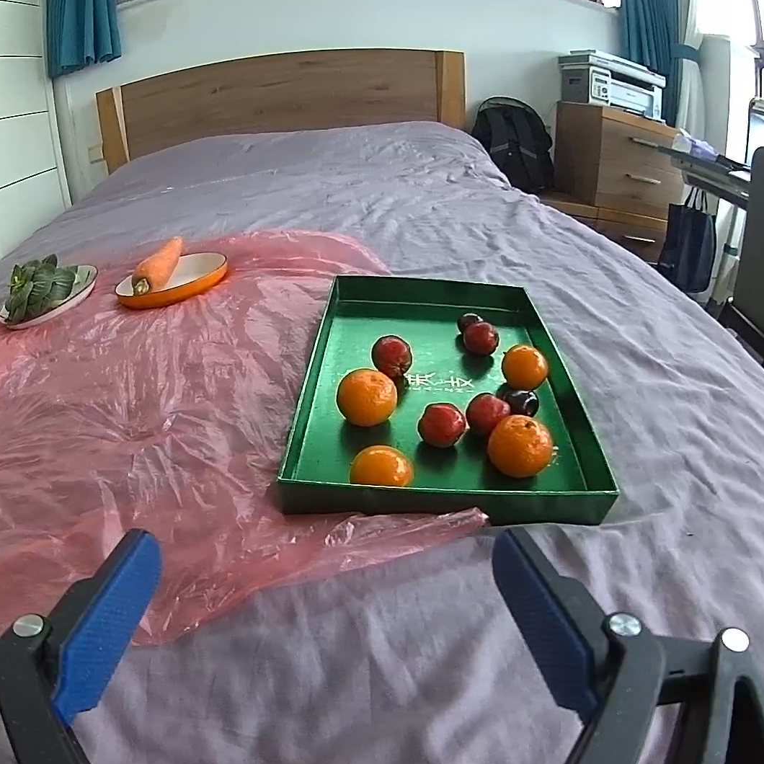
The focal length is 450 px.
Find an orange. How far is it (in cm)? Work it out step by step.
Pixel: (365, 395)
Opposite edges: (336, 397), (396, 397)
Apparent span = 396 − 336 = 60 px
Actual span ≈ 4.4 cm
Depth = focal length × actual span / apparent span = 450 × 4.4 / 60 = 33.0 cm
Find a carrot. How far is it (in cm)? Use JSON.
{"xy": [153, 271], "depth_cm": 56.1}
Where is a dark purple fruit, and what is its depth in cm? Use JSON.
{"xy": [525, 404], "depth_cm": 32.0}
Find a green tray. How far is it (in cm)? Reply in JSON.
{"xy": [361, 307], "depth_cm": 48.8}
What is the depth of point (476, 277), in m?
0.54
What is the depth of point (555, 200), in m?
1.41
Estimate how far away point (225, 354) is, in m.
0.41
